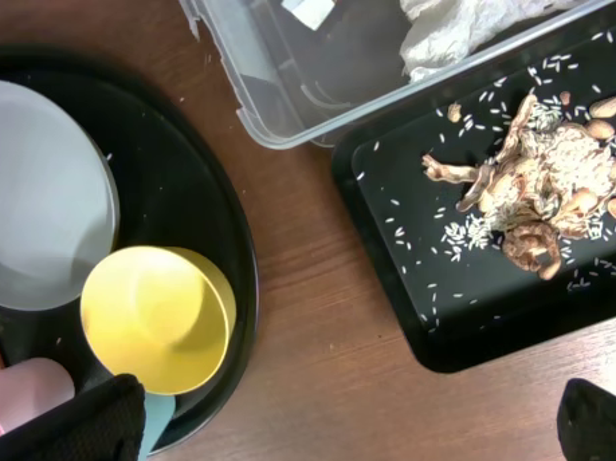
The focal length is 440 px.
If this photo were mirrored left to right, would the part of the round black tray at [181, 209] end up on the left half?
No.
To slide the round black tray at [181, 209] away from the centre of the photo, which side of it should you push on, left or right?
Right.
